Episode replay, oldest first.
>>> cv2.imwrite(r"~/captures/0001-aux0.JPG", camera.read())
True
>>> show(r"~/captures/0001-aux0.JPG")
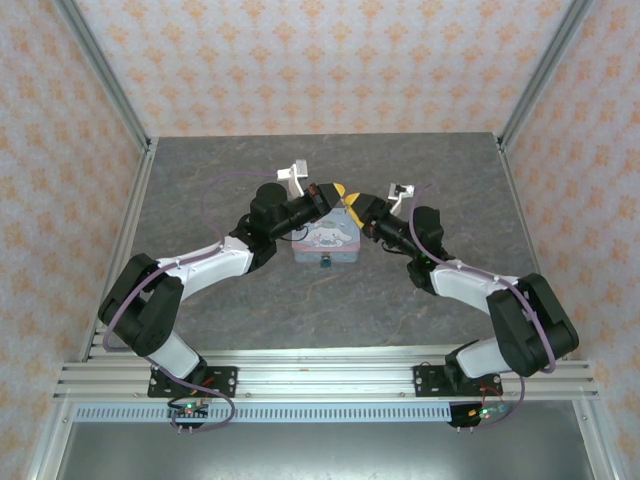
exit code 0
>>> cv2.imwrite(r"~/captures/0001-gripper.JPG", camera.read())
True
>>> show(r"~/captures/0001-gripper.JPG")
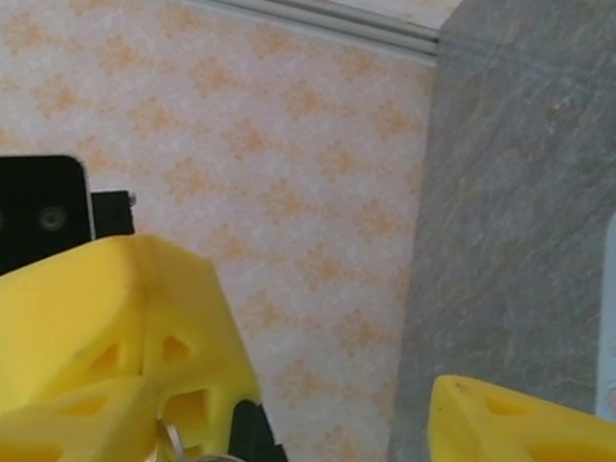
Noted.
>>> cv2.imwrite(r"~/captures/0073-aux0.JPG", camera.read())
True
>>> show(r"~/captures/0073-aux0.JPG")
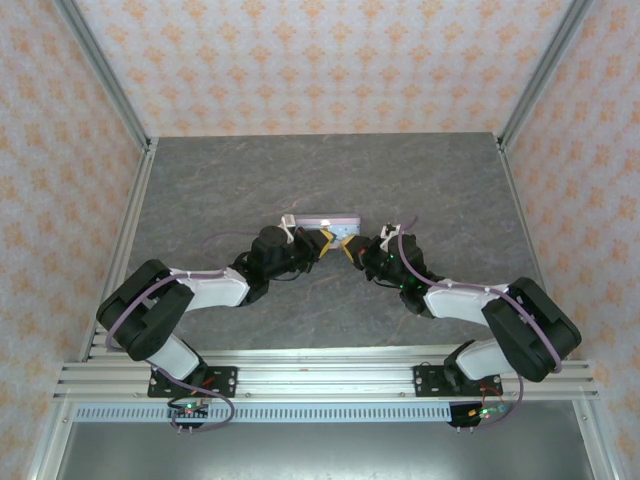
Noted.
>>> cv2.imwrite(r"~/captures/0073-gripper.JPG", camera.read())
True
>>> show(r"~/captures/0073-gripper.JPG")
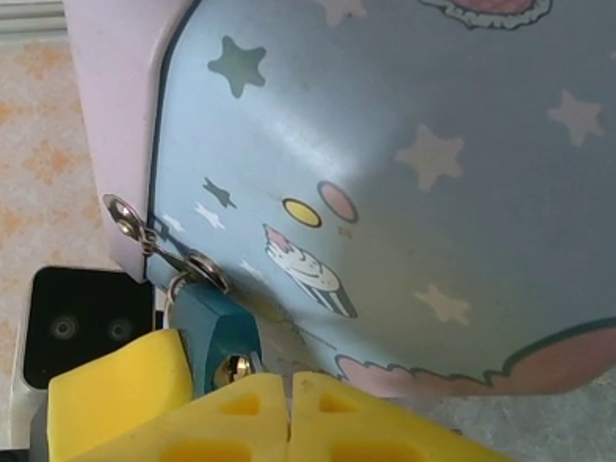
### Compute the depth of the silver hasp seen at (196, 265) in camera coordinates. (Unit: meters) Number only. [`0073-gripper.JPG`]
0.121

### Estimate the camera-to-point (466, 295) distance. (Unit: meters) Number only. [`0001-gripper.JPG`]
0.562

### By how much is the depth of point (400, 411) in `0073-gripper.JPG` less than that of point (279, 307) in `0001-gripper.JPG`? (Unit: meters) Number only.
0.686

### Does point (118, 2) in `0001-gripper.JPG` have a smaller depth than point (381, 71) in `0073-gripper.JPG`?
no

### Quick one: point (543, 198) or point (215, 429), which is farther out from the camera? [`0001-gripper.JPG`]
point (543, 198)

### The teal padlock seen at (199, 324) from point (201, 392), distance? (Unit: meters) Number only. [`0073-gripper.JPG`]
0.012

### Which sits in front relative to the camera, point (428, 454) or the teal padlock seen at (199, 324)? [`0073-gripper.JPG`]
point (428, 454)

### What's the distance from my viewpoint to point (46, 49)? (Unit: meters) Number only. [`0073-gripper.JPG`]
0.769

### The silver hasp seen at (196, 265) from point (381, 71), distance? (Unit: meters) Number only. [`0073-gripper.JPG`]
0.066

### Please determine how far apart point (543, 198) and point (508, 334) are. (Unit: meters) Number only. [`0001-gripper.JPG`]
0.106

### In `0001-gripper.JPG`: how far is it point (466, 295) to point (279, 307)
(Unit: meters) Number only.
0.273

